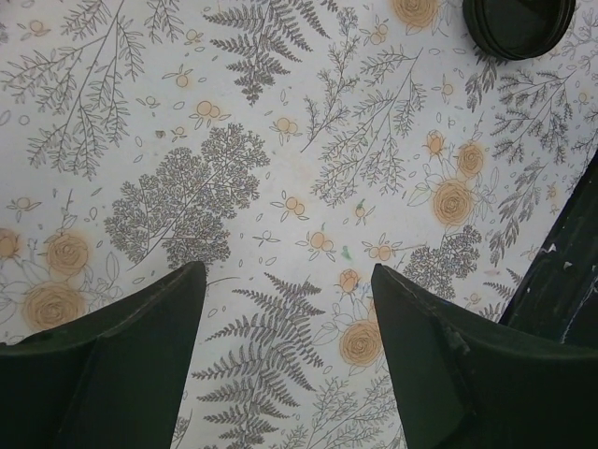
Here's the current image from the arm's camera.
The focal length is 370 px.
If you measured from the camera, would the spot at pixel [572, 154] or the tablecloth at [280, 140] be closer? the tablecloth at [280, 140]
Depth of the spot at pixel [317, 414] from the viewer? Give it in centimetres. ~30.9 cm
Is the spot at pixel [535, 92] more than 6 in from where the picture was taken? yep
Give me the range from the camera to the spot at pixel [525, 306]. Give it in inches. ~13.9 in
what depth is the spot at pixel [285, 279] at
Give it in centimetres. ~29.3 cm
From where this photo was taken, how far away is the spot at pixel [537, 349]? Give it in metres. ~0.067 m
